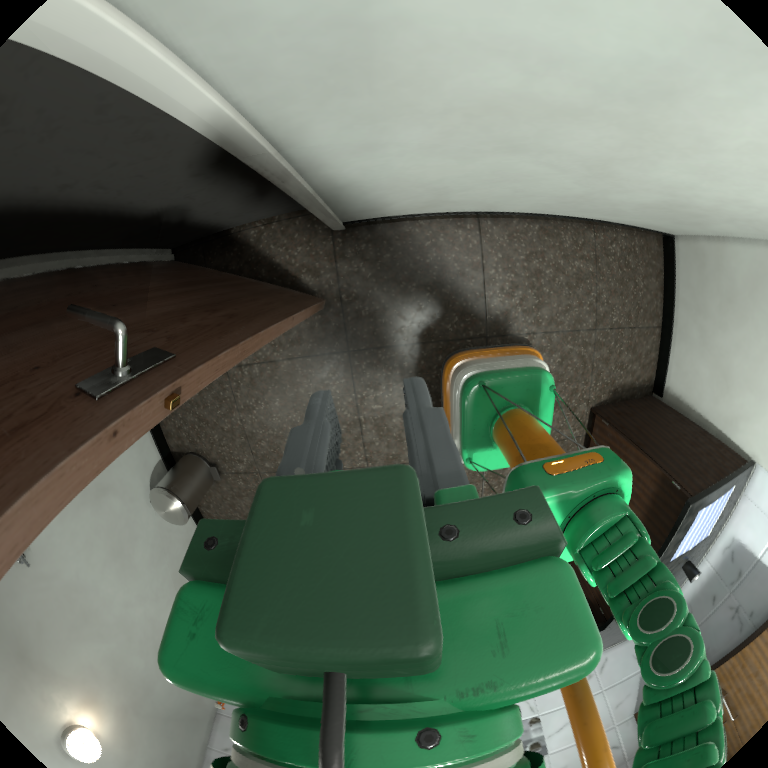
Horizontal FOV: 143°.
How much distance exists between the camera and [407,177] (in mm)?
575

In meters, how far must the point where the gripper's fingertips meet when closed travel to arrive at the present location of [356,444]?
1.340

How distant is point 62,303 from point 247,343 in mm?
418

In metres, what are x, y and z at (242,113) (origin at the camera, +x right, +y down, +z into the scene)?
(-0.157, -0.299, 0.221)

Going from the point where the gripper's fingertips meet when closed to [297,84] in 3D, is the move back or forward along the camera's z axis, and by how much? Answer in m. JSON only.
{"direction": "forward", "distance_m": 0.036}

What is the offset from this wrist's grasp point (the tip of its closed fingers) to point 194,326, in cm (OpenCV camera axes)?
(-33.0, -11.4, 31.2)

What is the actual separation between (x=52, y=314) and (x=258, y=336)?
41.8cm

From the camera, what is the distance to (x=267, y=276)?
1.184 metres

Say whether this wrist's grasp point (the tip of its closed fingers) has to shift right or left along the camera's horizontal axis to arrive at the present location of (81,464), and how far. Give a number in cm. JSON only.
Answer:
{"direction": "left", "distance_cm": 23.8}

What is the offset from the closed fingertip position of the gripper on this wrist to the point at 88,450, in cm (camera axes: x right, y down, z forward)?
(-23.5, 4.3, 0.7)

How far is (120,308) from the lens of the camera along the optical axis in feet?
1.390

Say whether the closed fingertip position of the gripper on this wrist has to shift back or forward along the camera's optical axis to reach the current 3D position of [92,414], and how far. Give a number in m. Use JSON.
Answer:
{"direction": "forward", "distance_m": 0.032}

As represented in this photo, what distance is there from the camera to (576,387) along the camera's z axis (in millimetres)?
1357

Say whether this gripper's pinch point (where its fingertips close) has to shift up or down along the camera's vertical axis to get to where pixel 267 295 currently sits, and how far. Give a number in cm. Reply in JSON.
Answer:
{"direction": "up", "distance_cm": 30.0}

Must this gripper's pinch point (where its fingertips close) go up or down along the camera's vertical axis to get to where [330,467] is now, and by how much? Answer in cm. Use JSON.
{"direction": "down", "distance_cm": 2.3}

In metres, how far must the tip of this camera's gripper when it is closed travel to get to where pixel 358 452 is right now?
1.365

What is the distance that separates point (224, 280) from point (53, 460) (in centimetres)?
100.0

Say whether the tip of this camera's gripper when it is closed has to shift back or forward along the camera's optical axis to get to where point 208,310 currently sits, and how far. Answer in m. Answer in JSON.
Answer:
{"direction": "forward", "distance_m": 0.423}

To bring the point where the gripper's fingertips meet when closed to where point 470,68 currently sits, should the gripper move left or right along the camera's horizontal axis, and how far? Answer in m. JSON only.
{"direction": "right", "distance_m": 0.093}

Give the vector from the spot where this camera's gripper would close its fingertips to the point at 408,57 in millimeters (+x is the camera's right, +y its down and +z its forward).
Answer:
(29, -314, 10)
